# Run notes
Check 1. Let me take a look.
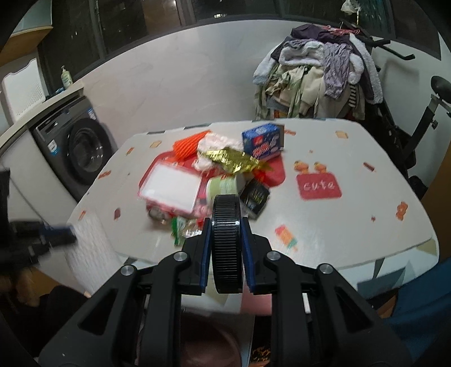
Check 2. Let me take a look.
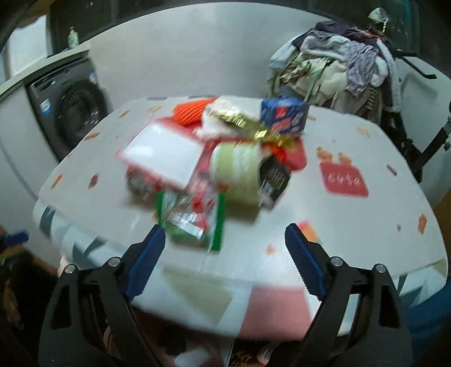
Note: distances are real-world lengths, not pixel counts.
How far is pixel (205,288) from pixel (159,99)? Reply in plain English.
The straight-line distance between pixel (205,288) and pixel (159,99) is 0.620m.

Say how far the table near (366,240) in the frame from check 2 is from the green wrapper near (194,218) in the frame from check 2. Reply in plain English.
The table near (366,240) in the frame from check 2 and the green wrapper near (194,218) in the frame from check 2 are 0.239m apart.

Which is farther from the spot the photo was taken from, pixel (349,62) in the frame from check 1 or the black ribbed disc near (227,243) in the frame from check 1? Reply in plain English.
In terms of distance to the camera, between pixel (349,62) in the frame from check 1 and the black ribbed disc near (227,243) in the frame from check 1 the larger belongs to pixel (349,62) in the frame from check 1.

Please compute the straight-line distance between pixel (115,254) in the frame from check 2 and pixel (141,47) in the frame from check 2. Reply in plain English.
As the crow flies, pixel (115,254) in the frame from check 2 to pixel (141,47) in the frame from check 2 is 1.251m.

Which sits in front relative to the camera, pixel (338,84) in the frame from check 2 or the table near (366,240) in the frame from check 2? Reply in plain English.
Of the table near (366,240) in the frame from check 2 and pixel (338,84) in the frame from check 2, the one nearer the lens is the table near (366,240) in the frame from check 2.

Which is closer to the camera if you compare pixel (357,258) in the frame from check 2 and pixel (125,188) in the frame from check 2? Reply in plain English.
Comparing pixel (357,258) in the frame from check 2 with pixel (125,188) in the frame from check 2, the nearer to the camera is pixel (357,258) in the frame from check 2.

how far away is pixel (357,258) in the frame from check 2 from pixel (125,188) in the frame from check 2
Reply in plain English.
The segment joining pixel (125,188) in the frame from check 2 and pixel (357,258) in the frame from check 2 has a length of 0.369m.

